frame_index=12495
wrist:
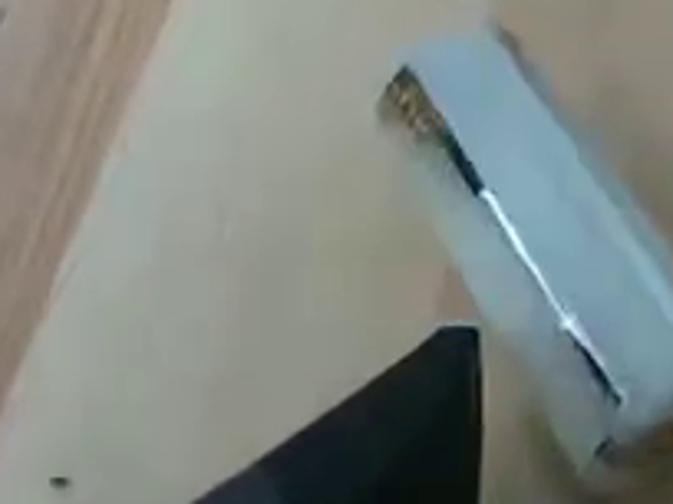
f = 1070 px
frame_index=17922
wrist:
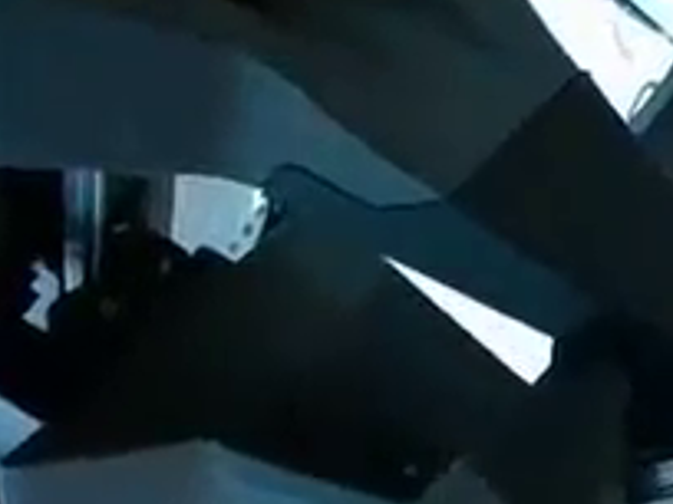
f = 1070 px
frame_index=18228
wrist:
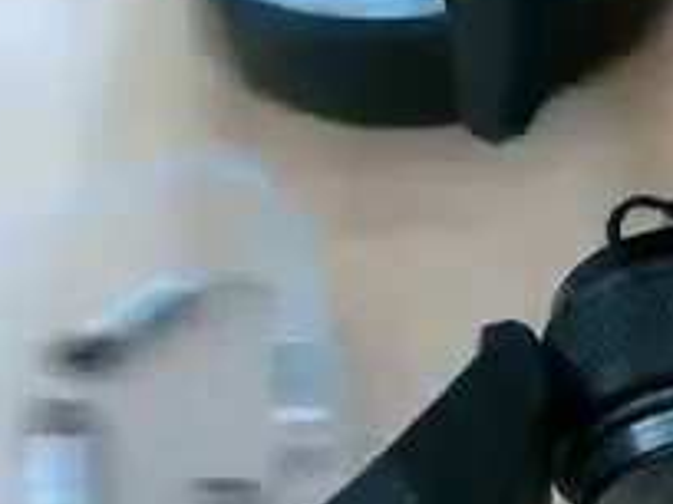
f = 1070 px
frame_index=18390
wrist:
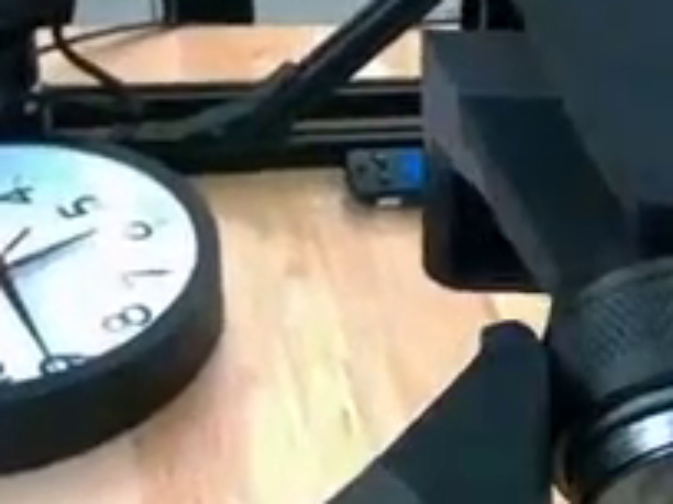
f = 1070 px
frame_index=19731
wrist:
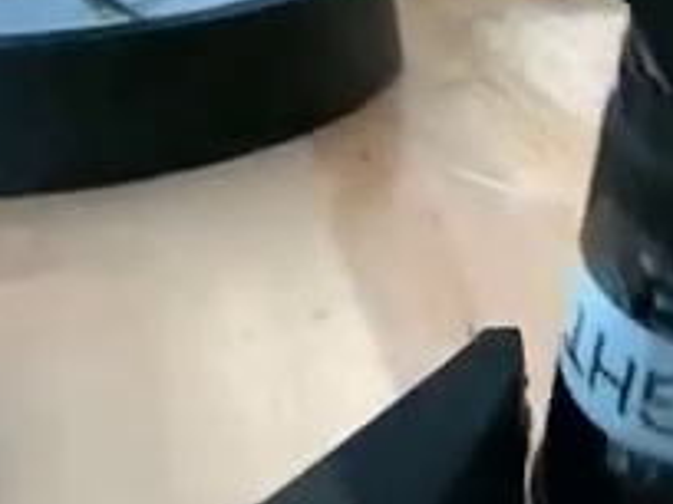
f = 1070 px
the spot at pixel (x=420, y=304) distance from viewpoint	9.3 inches
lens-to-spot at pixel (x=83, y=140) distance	11.2 inches
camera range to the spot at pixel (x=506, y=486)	3.5 inches
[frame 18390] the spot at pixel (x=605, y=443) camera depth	3.6 inches
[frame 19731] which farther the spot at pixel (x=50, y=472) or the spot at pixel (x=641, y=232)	The spot at pixel (x=50, y=472)
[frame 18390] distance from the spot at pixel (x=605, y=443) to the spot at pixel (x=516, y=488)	0.7 inches
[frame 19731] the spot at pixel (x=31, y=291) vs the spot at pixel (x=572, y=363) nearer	The spot at pixel (x=572, y=363)
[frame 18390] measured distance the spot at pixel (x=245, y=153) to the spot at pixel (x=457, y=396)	22.0 inches
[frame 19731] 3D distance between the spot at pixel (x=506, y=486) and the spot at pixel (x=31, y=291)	7.3 inches
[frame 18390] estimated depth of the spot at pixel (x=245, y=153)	25.1 inches
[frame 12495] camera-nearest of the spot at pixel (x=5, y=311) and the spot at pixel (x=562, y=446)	The spot at pixel (x=562, y=446)
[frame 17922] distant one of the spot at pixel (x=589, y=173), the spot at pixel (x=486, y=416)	The spot at pixel (x=486, y=416)
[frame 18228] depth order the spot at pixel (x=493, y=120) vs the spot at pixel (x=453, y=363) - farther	The spot at pixel (x=453, y=363)
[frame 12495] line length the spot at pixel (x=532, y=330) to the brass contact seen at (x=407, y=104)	1.4 inches
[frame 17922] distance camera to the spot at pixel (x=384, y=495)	5.0 inches
